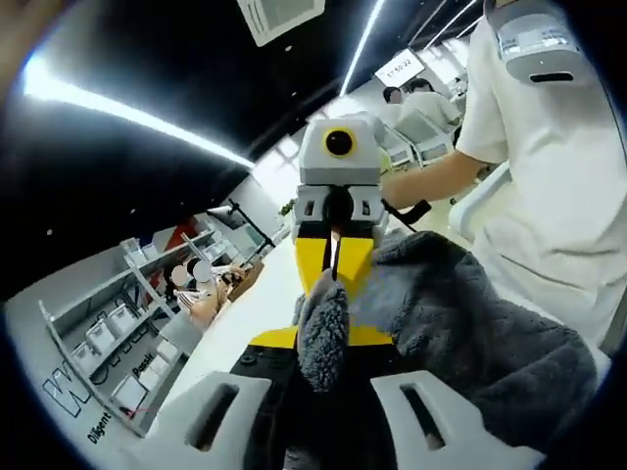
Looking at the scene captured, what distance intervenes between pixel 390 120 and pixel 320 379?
6.905 ft

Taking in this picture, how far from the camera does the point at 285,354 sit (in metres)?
0.078

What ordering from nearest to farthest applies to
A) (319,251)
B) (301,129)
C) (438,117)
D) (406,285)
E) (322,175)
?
(319,251) → (322,175) → (406,285) → (438,117) → (301,129)

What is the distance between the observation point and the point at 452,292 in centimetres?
18.5

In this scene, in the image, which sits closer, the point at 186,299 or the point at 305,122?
the point at 186,299

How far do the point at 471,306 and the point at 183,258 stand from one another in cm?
403.4

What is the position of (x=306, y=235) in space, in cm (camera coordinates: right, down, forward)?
(-0.8, 0.0, 14.3)

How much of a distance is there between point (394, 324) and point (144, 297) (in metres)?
3.003

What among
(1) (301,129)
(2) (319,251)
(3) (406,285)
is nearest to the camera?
(2) (319,251)

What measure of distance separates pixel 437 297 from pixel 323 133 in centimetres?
20.7

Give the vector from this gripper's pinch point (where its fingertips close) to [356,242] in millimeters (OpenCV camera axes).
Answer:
(26, -46, 6)

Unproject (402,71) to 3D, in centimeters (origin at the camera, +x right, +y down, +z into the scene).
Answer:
(103.6, -203.0, 181.1)

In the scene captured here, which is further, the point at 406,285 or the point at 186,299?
the point at 186,299

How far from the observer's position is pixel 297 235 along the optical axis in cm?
14.7

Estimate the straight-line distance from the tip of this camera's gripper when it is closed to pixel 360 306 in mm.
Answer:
214

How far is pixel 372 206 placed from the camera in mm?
163

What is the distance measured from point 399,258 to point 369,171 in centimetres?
17.4

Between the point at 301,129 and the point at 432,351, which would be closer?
the point at 432,351

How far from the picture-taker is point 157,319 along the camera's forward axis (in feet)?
6.509

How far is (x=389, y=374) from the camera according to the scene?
62mm

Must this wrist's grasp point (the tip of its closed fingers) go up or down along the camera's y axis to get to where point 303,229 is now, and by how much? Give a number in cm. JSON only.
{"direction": "up", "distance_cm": 5.5}

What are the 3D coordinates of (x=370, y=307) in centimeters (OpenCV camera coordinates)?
(7.8, 10.7, 28.9)

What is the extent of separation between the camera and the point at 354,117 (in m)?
0.178

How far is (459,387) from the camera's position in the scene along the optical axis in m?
0.105

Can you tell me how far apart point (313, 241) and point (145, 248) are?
3.250m

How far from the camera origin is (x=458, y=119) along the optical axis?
123.2 cm

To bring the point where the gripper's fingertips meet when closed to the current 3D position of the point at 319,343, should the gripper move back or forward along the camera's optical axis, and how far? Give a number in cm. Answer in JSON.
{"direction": "back", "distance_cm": 4.8}
